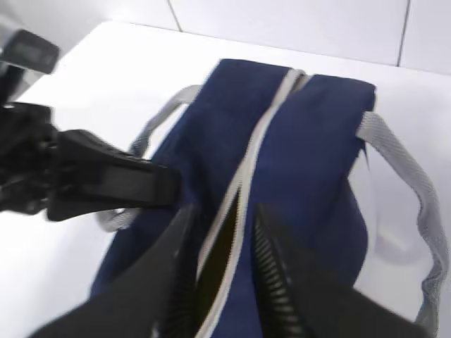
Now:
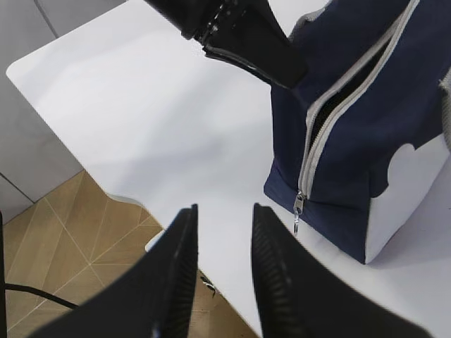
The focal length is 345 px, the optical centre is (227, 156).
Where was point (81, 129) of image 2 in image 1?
out of view
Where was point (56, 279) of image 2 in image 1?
out of view
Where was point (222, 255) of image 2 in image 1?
out of view
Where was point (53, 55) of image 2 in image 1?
out of view
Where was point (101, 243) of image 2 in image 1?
out of view
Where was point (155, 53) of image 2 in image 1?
hidden
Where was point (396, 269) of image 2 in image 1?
out of view
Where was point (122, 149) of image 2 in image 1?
[7, 330]
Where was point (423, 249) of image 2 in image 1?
out of view
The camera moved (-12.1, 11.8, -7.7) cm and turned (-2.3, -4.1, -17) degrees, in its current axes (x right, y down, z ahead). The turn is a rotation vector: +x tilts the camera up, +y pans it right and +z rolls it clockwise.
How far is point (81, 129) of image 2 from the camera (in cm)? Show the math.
Match in image 1: out of view, so can't triangulate
Depth by eye ≈ 54.3 cm
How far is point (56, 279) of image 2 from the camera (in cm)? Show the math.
Match in image 1: out of view, so can't triangulate
Depth by eye ≈ 119.2 cm
